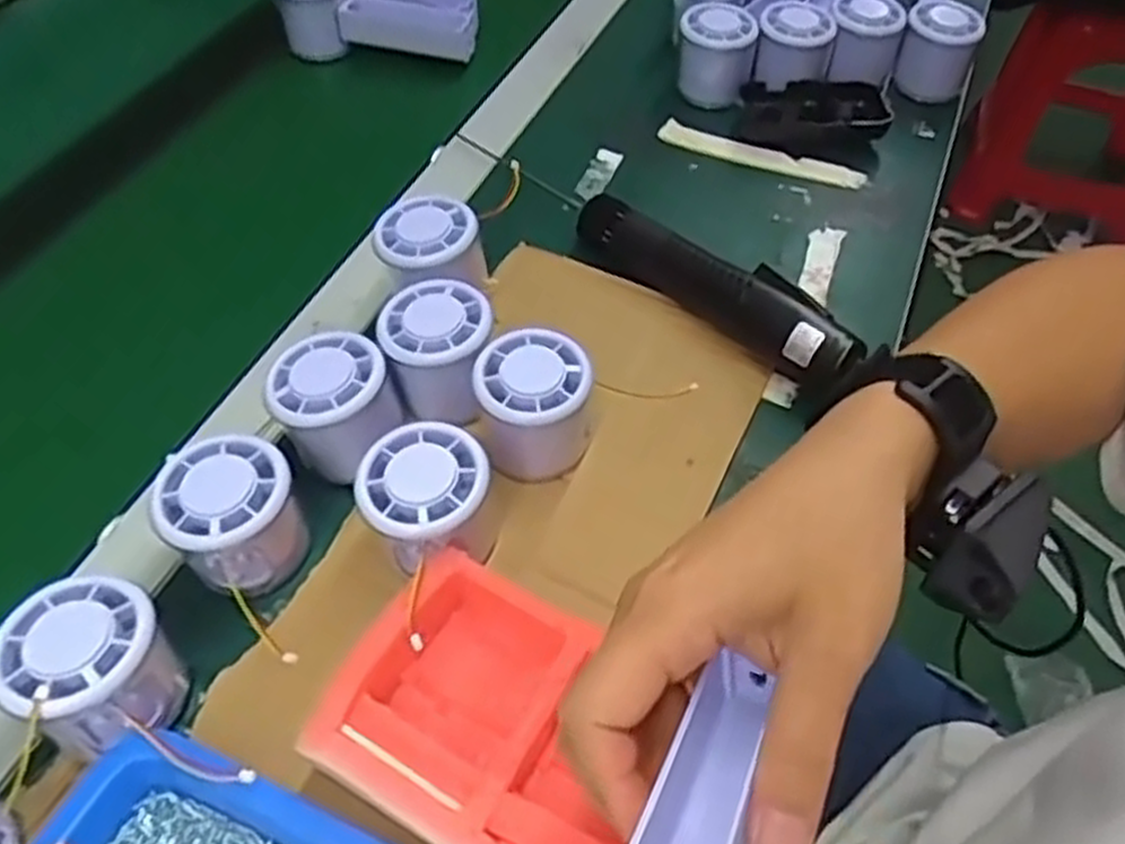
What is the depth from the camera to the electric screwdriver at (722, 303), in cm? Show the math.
Edges: (585, 202), (851, 367)
Real span parallel to the image plane ≈ 18.6 cm
Span in pixels = sqrt((851 - 585)^2 + (367 - 202)^2) = 313 px
Focal length ≈ 890 px
Distance = focal length * real span / span in pixels = 890 * 18.6 / 313 = 52.9 cm
